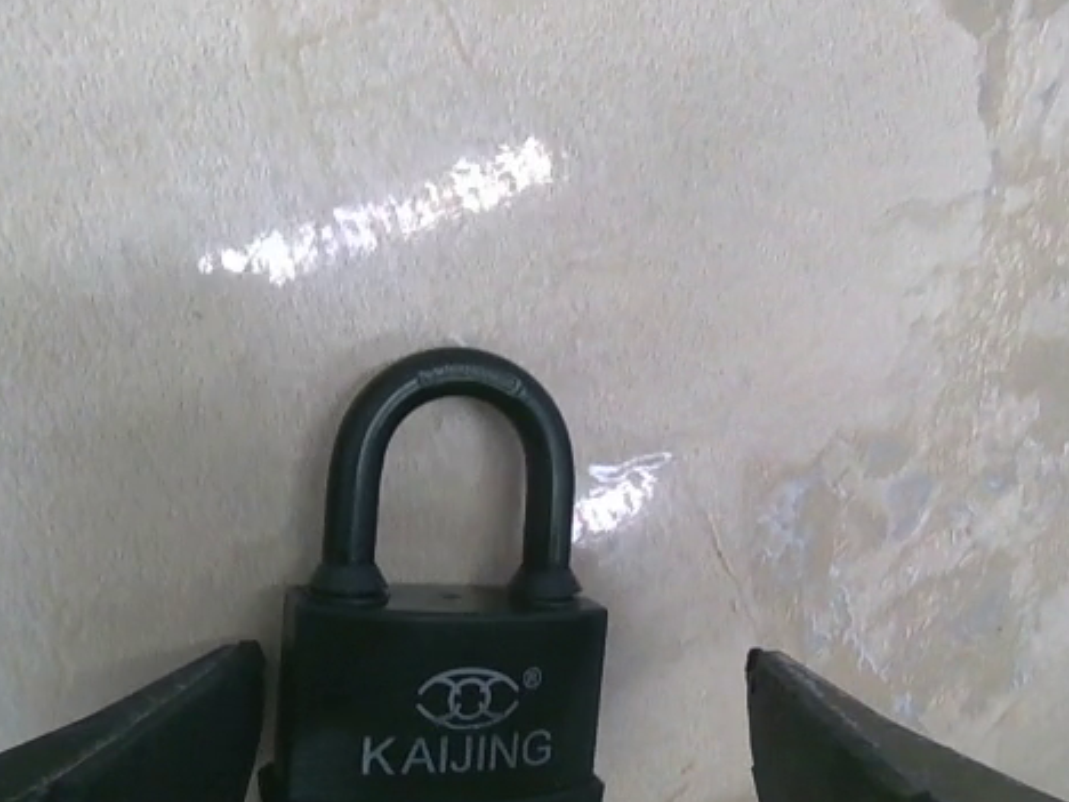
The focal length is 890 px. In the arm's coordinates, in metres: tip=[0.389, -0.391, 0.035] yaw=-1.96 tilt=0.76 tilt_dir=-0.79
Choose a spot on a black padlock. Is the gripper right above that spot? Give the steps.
Black padlock: pixel (430, 780)
Spot straight below the gripper: (500, 666)
Error right in the picture ≈ -0.013 m
Error up in the picture ≈ -0.016 m
Picture right, in the arm's axes = (cos(yaw), sin(yaw)) = (cos(-1.96), sin(-1.96)) = (-0.379, -0.925)
Picture up, in the arm's axes = (-sin(yaw), cos(yaw)) = (0.925, -0.379)
Move = error right × picture right + error up × picture up = -0.013 × (-0.379, -0.925) + (-0.016) × (0.925, -0.379) = (-0.010, 0.018) m
Goal = tip + move = (0.389, -0.391) + (-0.010, 0.018) = (0.379, -0.373) m
Distance to move = √((-0.010)² + 0.018²) = 0.021 m
Lined up (within 0.02 m)? 0.021 ≥ 0.02, so no
